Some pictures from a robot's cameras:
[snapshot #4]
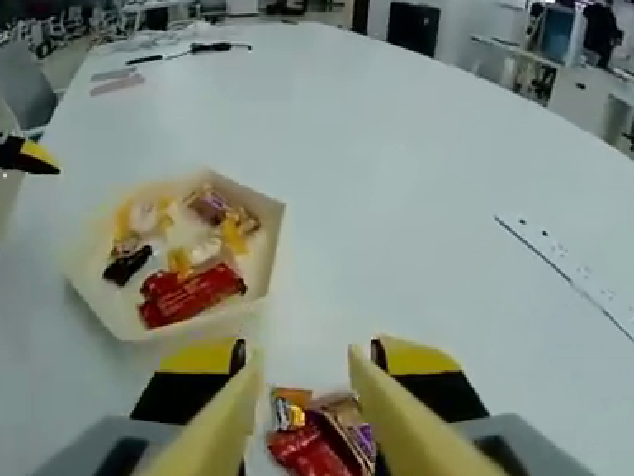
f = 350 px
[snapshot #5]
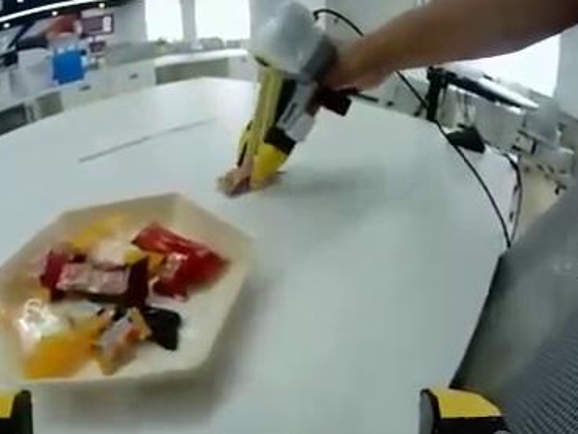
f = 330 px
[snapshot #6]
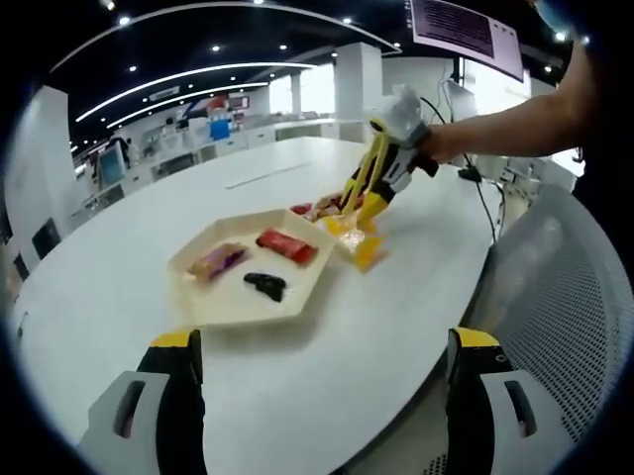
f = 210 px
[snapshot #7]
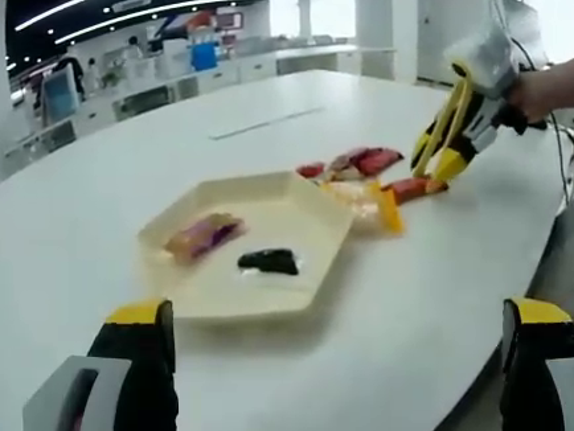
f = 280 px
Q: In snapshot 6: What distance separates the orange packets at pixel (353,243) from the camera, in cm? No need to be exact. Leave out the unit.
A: 27
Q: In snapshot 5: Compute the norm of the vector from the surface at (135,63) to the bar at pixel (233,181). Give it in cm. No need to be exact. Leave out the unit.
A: 262
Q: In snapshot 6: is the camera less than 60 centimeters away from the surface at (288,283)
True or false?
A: true
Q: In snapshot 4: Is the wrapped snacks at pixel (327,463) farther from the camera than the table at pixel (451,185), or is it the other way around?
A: table
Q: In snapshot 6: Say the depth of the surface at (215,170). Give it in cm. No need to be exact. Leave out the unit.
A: 74
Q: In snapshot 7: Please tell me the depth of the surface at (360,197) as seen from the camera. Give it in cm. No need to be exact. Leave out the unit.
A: 30
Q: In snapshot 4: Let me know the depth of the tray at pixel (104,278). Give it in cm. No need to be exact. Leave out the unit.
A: 28
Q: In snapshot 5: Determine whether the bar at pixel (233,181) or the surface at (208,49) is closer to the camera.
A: bar at pixel (233,181)
